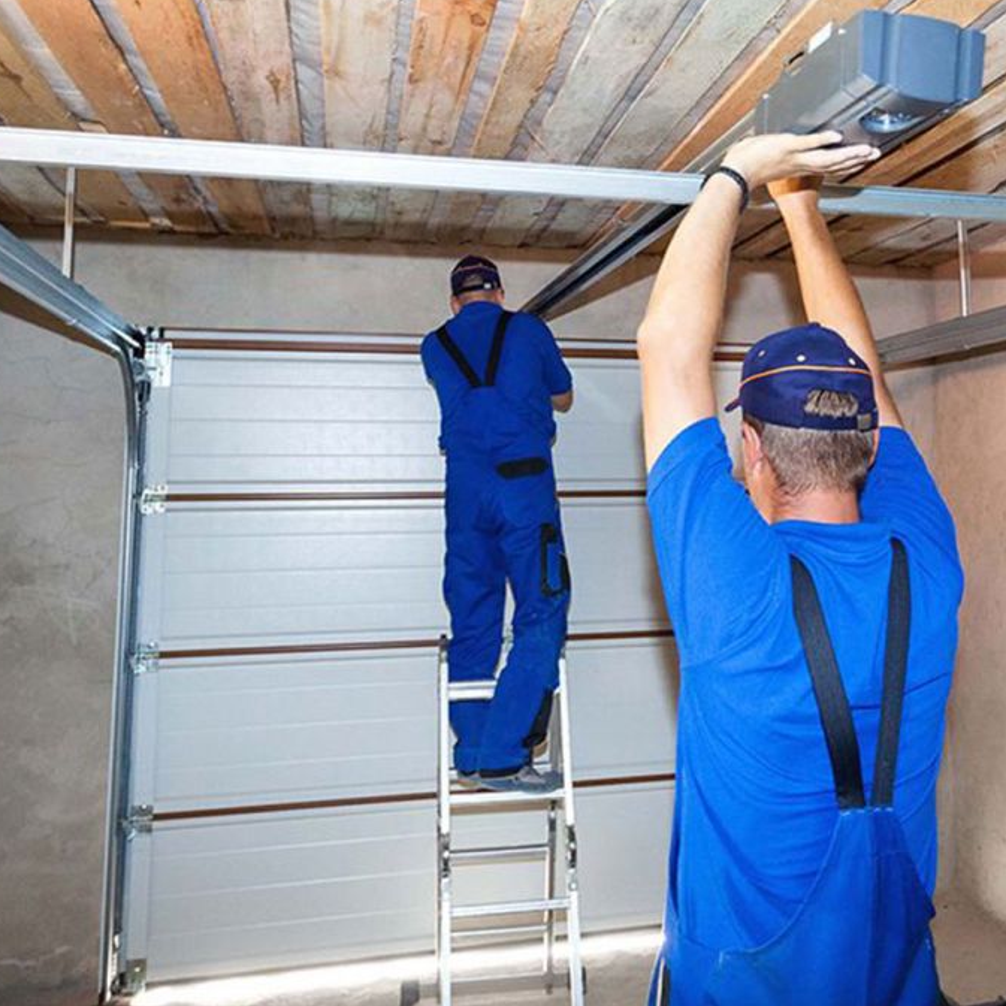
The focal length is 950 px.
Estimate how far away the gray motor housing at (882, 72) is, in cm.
137.1
